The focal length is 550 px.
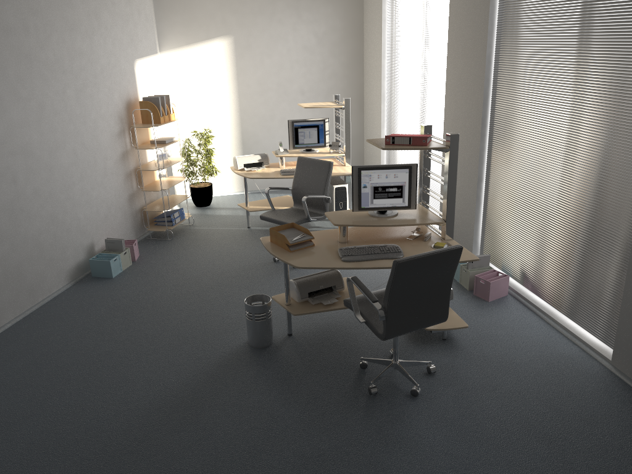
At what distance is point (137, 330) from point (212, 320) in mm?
621

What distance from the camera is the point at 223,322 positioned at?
4690 mm

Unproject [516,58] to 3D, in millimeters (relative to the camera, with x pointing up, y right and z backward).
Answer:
(1529, 1719, -4684)

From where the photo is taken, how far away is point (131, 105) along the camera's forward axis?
253 inches

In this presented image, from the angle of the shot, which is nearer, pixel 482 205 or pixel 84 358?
pixel 84 358

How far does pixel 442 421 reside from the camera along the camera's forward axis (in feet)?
11.2

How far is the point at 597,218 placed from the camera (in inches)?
155

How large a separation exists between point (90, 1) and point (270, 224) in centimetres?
321

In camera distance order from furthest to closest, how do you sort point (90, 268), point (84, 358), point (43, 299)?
point (90, 268) > point (43, 299) > point (84, 358)

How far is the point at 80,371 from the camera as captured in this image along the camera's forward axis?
405 cm

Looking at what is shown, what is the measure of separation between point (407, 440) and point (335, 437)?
43 centimetres

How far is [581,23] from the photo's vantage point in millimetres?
3889

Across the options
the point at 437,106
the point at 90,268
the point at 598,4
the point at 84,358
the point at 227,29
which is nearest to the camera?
the point at 598,4

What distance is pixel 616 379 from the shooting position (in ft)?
12.3

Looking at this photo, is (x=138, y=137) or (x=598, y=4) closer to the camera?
(x=598, y=4)

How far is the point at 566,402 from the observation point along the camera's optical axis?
3541 mm

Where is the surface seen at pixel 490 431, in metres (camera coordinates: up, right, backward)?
(-1.17, 1.05, -3.31)

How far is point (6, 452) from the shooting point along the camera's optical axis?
10.8ft

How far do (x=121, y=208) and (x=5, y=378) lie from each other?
2710 mm

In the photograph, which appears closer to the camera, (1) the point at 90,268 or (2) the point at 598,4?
(2) the point at 598,4

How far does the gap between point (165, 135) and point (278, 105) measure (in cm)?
190

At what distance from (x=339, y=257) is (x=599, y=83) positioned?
218 cm

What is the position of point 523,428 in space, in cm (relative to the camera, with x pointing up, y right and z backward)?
(-116, 126, -333)
